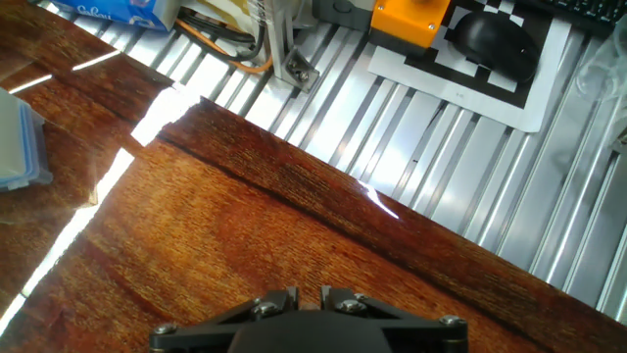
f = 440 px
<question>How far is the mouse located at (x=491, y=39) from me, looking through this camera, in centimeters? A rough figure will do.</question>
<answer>about 51 centimeters</answer>
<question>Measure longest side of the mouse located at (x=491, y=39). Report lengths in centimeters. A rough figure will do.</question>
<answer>about 10 centimeters</answer>
